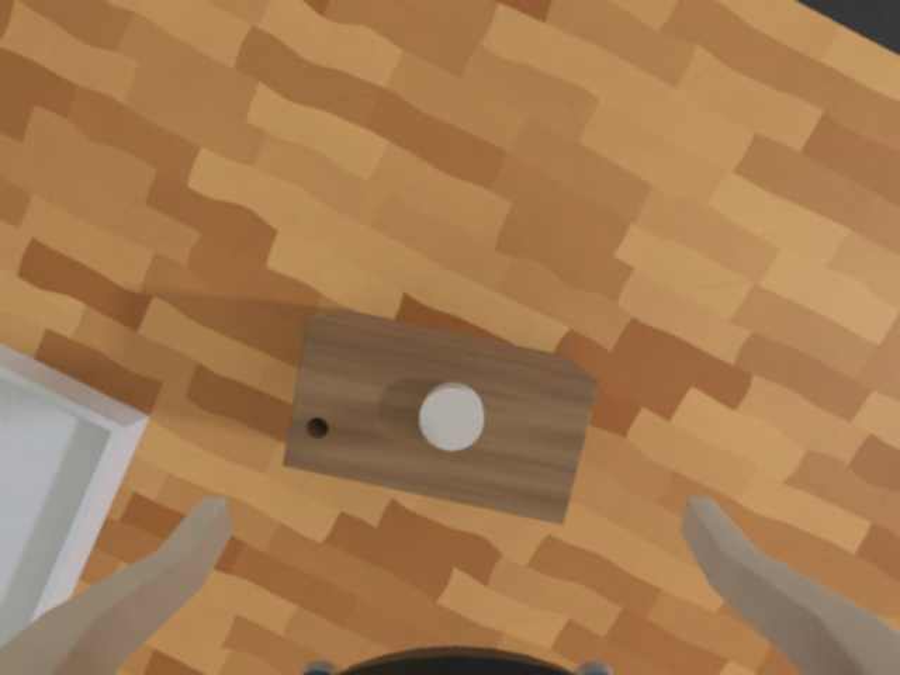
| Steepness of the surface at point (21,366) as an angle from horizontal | 90 deg |
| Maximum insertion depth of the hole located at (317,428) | 0.4 inches |
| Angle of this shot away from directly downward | 7 deg |
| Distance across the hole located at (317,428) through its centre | 0.3 inches |
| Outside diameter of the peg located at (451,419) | 0.7 inches |
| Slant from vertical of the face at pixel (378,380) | 90 deg |
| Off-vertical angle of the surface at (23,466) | 90 deg |
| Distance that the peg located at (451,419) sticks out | 0.3 inches |
